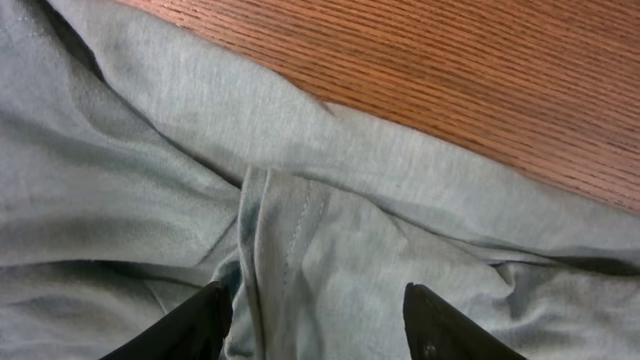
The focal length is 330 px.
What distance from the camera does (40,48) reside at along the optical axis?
119 millimetres

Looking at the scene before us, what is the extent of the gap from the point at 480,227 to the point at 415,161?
3.8 centimetres

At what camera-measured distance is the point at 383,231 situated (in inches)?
4.94

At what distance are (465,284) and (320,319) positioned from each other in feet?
0.194

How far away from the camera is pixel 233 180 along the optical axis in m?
0.131

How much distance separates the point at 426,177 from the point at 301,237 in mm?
53

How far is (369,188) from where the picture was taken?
0.127m

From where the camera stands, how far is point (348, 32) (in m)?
0.126

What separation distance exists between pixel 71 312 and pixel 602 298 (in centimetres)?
21.6

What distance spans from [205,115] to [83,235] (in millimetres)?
71

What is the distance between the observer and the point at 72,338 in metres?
0.138

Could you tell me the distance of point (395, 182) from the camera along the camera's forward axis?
0.125 meters

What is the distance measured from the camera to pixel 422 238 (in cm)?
12.8

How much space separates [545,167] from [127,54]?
0.557 ft

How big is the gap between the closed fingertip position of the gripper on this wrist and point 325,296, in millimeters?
37

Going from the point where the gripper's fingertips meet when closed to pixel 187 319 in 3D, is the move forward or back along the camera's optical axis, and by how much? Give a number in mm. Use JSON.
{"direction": "back", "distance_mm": 27}

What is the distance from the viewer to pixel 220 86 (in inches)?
4.87

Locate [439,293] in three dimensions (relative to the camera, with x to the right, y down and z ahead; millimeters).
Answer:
(48, 45, 126)

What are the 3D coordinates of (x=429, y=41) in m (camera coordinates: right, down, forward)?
(0.043, -0.053, 0.124)

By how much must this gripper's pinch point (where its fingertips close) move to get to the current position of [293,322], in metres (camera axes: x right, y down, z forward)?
(-0.009, 0.023, 0.036)

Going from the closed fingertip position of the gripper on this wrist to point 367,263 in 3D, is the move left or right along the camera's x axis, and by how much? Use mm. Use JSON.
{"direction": "right", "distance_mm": 20}

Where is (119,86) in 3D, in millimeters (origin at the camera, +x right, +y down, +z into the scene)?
(-77, -36, 125)
